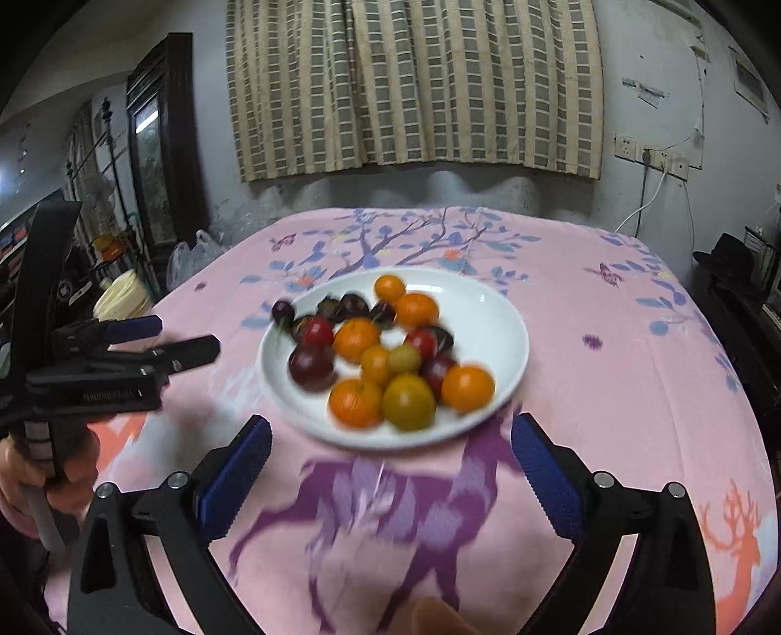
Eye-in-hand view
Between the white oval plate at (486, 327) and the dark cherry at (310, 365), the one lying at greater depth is the white oval plate.
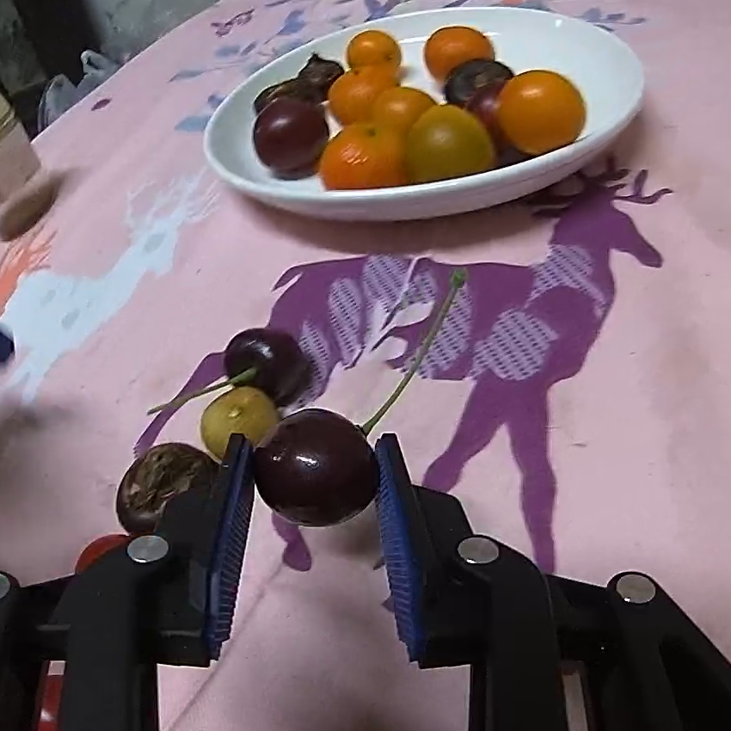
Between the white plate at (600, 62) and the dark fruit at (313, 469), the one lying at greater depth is the white plate.
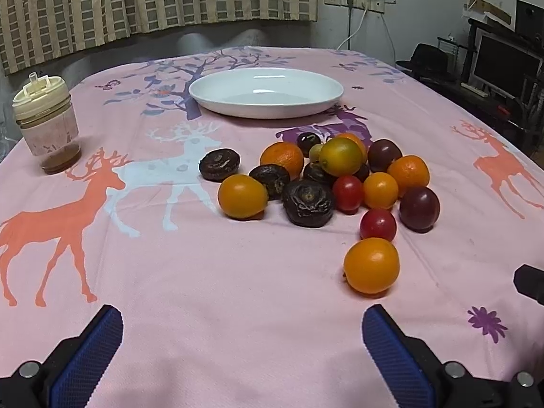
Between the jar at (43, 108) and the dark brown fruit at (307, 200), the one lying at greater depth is the jar.
